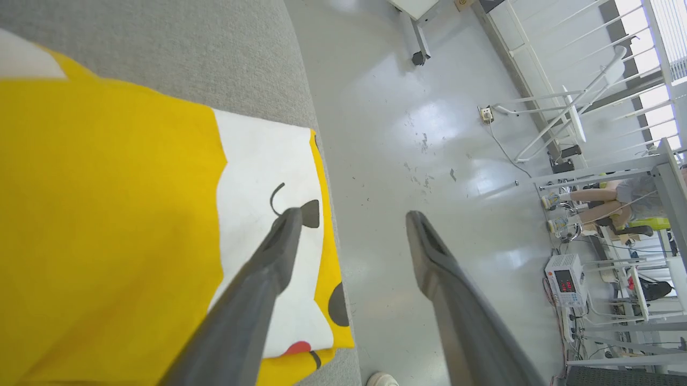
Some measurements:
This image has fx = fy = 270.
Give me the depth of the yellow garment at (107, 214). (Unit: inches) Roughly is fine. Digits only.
4

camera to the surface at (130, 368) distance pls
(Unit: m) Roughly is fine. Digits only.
0.11

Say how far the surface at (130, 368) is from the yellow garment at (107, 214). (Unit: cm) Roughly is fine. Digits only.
7

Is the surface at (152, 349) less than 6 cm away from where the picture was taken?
no

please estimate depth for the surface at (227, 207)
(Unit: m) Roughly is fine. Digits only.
0.15

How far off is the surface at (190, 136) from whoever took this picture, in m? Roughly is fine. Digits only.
0.14

